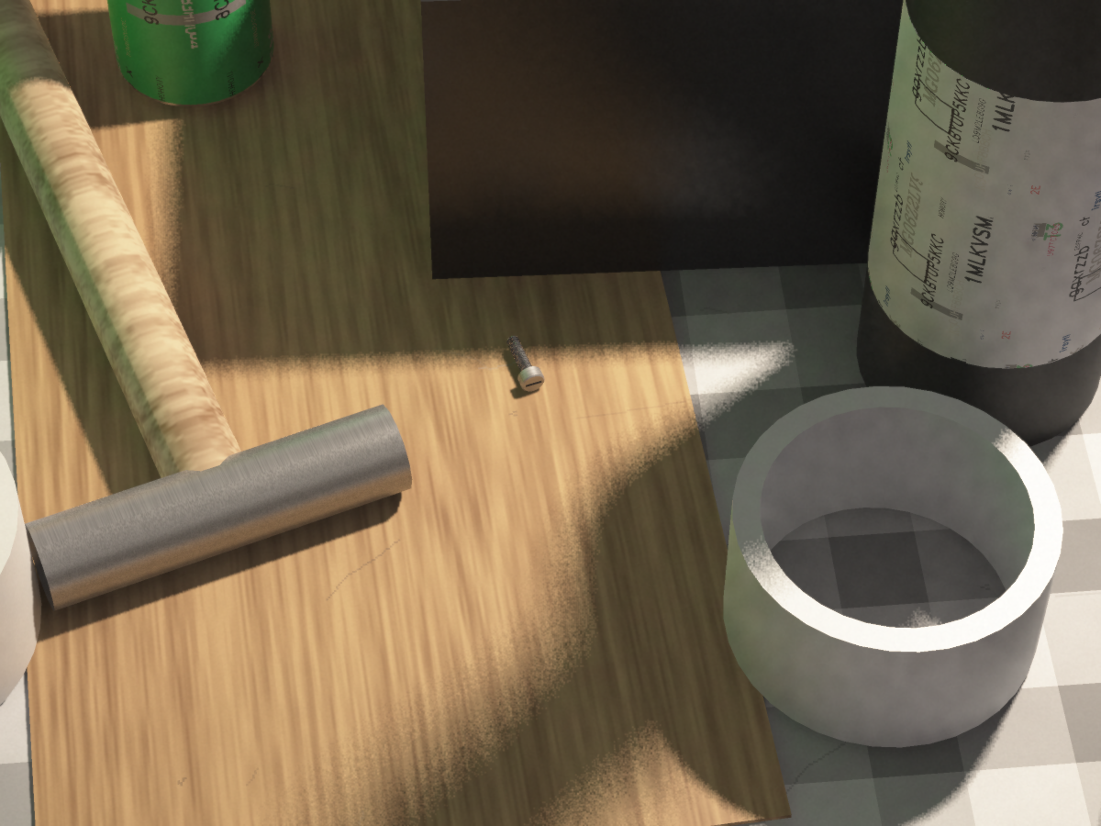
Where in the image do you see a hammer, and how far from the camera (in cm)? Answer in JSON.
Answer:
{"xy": [160, 375], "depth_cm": 85.1}

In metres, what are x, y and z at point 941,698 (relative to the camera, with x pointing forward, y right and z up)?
(0.785, 0.107, -0.078)

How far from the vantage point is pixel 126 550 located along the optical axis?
81.6 centimetres

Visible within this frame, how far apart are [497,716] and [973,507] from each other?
0.499 feet

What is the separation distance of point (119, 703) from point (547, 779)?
123mm

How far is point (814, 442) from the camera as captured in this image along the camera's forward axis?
2.689ft

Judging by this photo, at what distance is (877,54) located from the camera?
84.2 centimetres

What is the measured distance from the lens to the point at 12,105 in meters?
0.93

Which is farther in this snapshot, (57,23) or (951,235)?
(57,23)

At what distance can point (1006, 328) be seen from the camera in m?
0.82

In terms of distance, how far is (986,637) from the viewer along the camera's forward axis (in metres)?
0.77

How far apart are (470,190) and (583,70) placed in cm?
6.0

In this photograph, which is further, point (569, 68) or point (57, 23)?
point (57, 23)

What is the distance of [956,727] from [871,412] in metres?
0.09

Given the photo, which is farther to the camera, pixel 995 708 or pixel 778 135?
pixel 778 135

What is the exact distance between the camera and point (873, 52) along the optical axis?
0.84 m

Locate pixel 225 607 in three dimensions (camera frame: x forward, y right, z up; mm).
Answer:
(830, -94, -56)

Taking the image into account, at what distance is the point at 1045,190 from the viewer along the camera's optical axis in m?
0.78
